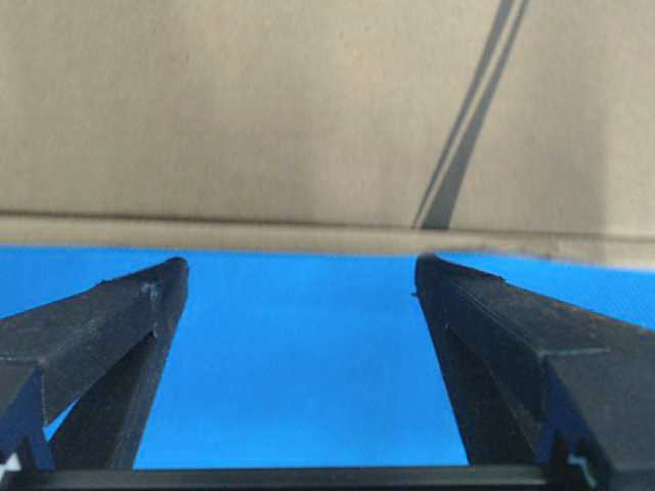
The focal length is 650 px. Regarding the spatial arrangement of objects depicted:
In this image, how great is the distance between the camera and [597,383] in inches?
3.51

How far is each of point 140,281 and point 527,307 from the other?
0.077m

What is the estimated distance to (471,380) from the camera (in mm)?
135

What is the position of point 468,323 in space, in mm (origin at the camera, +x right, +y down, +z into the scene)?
(28, 15, 121)

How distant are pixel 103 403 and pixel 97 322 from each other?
0.089ft

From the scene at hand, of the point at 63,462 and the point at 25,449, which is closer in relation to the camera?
the point at 25,449

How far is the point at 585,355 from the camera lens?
96mm

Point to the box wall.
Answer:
[257,114]

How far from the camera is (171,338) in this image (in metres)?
0.155

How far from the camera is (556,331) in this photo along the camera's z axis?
0.333 ft

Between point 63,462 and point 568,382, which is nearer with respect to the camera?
point 568,382

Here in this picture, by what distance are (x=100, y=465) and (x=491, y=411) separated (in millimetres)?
76

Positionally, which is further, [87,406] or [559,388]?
[87,406]

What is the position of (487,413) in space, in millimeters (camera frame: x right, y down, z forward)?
(34, 34, 130)

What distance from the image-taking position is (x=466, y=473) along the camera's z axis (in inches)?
3.32

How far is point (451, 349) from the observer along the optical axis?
137 millimetres

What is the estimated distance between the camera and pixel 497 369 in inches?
4.24

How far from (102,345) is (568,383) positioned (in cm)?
7.5
